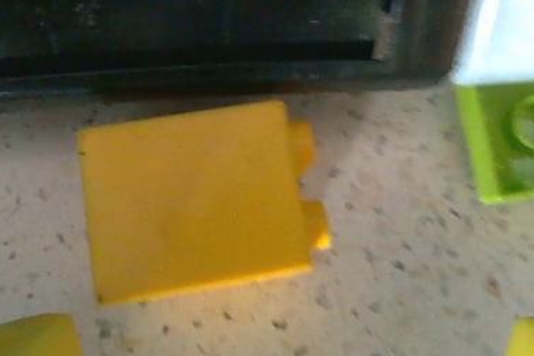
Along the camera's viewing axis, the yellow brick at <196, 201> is 9.7 centimetres out.
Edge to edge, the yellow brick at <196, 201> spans 3.8 centimetres.
